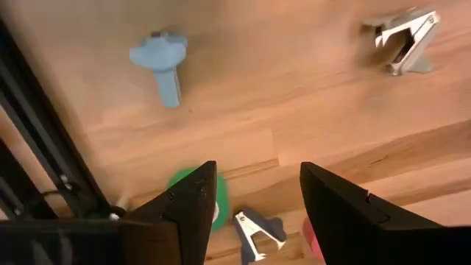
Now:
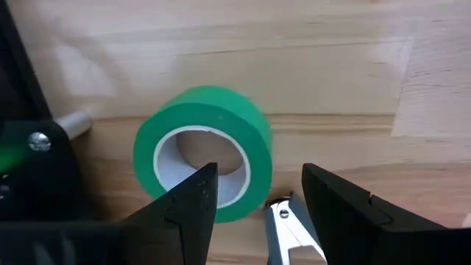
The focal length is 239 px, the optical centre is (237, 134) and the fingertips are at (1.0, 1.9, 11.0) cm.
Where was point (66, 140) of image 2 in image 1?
[125, 214]
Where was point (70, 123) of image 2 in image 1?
[122, 204]
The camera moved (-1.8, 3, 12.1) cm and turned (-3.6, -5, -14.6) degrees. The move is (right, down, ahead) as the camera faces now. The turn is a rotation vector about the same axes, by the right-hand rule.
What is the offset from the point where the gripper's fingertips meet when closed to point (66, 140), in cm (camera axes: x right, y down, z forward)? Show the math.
In image 1: (125, 214)
Lens distortion: small
With the camera's turn undone = (125, 214) rotated by (3.6, 5, 14.6) degrees = (137, 169)
Parallax in x = 137 − 66 = 71 px
Pixels from centre = 137 − 237 = -100 px
Depth = (focal length × move right − pixels from centre × move ahead) ÷ parallax = (239 × (-1.8) − (-100) × 12.1) ÷ 71 = (-430.2 − (-1210)) ÷ 71 = 779.8 ÷ 71 = 11.0 cm
Right of the camera = (x − centre x) × depth ÷ focal length = (66 − 237) × 11.0 ÷ 239 = -7.9 cm
Down from the camera = (y − centre y) × depth ÷ focal length = (140 − 134) × 11.0 ÷ 239 = 0.3 cm
From the fingertips = (right, down, depth) − fingertips = (-7.9, 0.3, 11.0) − (1.0, 1.9, 11.0) = (-8.9, -1.6, 0.0) cm
Would the fingertips close on that exact spot? no
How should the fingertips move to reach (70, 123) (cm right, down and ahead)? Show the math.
In image 1: (122, 204)
Lens distortion: small
With the camera's turn undone = (122, 204) rotated by (3.6, 5, 14.6) degrees = (137, 159)
Parallax in x = 137 − 70 = 67 px
Pixels from centre = 137 − 237 = -100 px
Depth = (focal length × move right − pixels from centre × move ahead) ÷ parallax = (239 × (-1.8) − (-100) × 12.1) ÷ 67 = (-430.2 − (-1210)) ÷ 67 = 779.8 ÷ 67 = 11.6 cm
Right of the camera = (x − centre x) × depth ÷ focal length = (70 − 237) × 11.6 ÷ 239 = -8.1 cm
Down from the camera = (y − centre y) × depth ÷ focal length = (123 − 134) × 11.6 ÷ 239 = -0.5 cm
From the fingertips = (right, down, depth) − fingertips = (-8.1, -0.5, 11.6) − (1.0, 1.9, 11.0) = (-9.1, -2.4, 0.6) cm
Would the fingertips close on that exact spot? no
